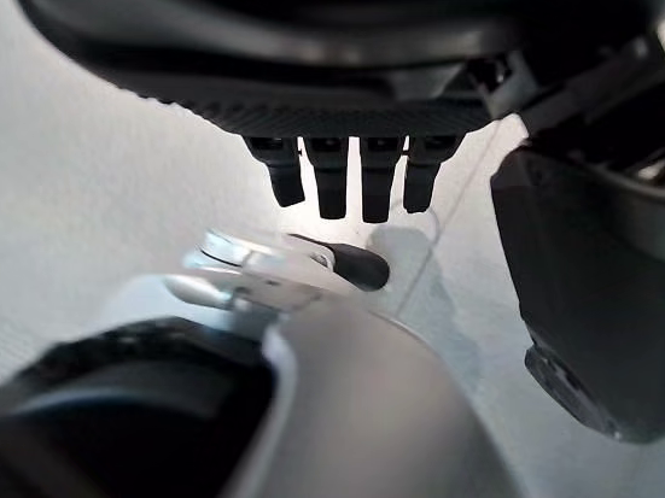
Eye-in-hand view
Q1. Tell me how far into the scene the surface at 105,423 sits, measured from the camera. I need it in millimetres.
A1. 67 mm.

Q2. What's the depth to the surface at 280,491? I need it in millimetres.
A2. 64 mm.

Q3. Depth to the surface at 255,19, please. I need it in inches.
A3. 1.9 in.

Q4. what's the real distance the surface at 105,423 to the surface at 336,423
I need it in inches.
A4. 1.6 in.

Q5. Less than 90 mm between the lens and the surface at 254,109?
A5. Yes.

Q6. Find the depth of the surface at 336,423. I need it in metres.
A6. 0.065 m.

